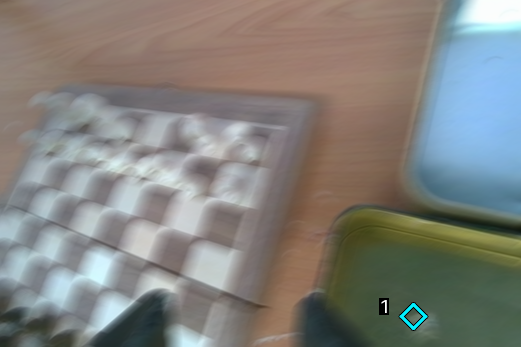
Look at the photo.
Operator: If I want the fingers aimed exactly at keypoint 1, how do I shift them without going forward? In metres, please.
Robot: right: 0.100, down: 0.083
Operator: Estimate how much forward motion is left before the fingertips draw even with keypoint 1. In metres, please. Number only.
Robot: 0.073
